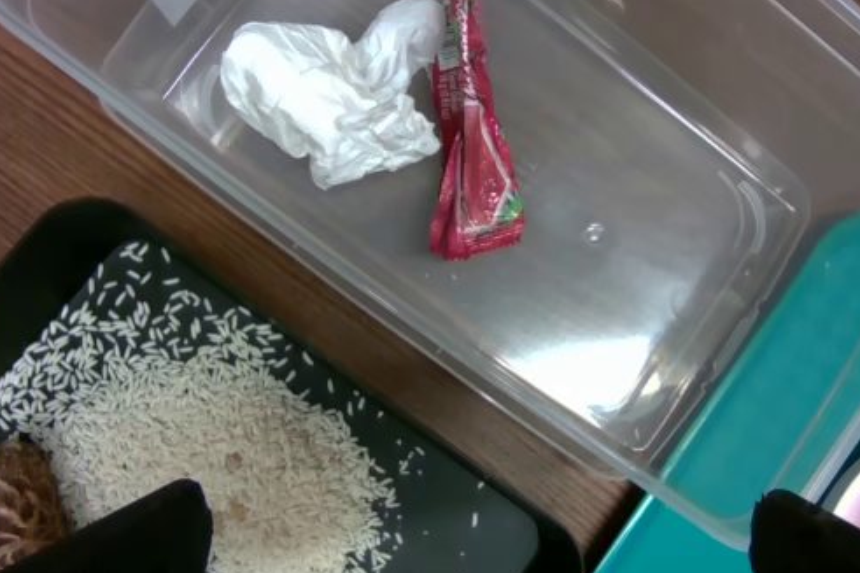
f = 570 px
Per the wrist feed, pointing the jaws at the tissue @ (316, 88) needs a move up.
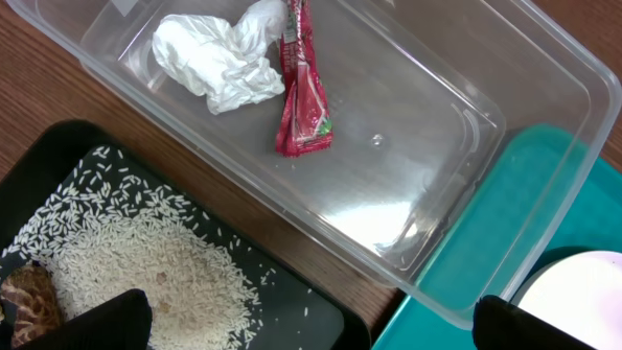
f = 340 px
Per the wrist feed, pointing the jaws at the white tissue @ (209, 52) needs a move up.
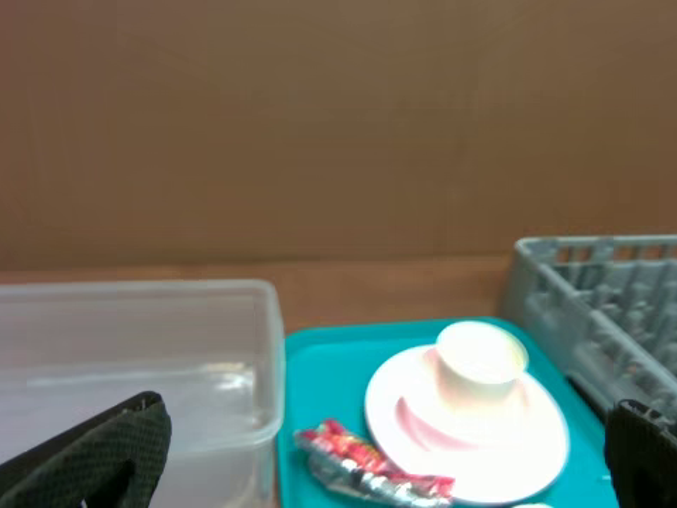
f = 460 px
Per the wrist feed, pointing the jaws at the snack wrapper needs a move down.
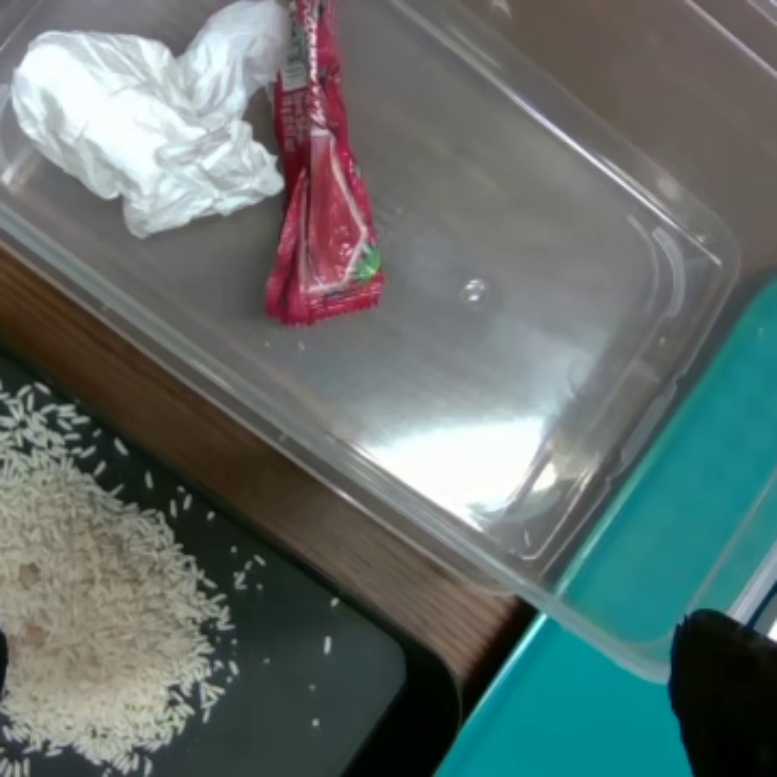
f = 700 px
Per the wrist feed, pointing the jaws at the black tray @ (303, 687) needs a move down.
